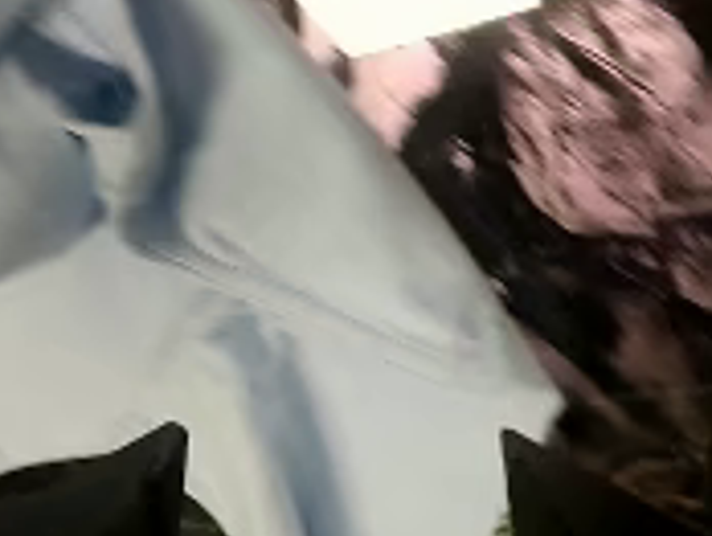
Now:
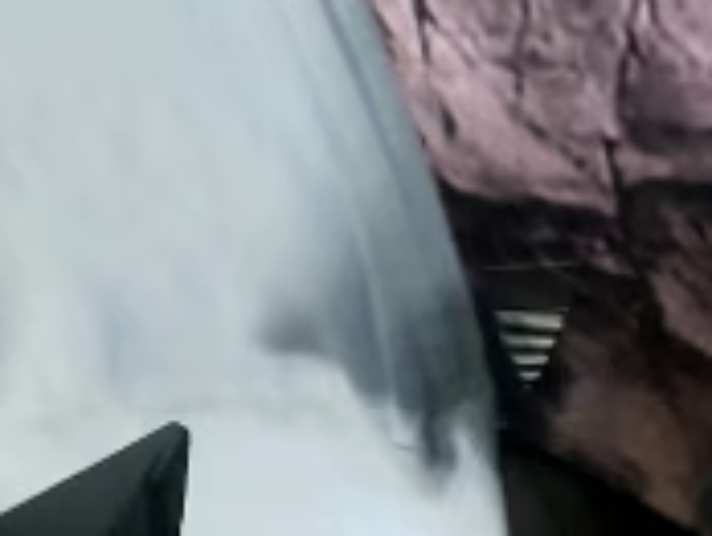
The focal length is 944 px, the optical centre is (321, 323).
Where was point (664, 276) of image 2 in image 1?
[671, 260]
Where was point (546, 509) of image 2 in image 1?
on the gripper
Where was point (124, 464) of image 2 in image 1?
on the gripper
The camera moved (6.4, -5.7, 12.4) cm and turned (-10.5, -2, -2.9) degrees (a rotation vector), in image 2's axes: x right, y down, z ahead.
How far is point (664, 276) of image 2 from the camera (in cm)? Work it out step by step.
Same point in image 1: (671, 260)
Lens distortion: small
Corrected for the turn = (671, 260) rotated by (10.5, 2, 2.9) degrees = (727, 100)
Parallax in y = 100 - 276 = -176 px
Pixels from centre = 100 - 323 = -223 px
Depth = (focal length * move down - pixels from centre * move ahead) / parallax = (944 * (-5.7) - (-223) * 12.4) / (-176) = (-5380.8 - (-2765.2)) / (-176) = -2615.6 / (-176) = 14.9 cm
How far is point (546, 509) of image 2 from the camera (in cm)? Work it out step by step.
Same point in image 1: it moves with the camera, so can't triangulate
Depth: about 13.7 cm
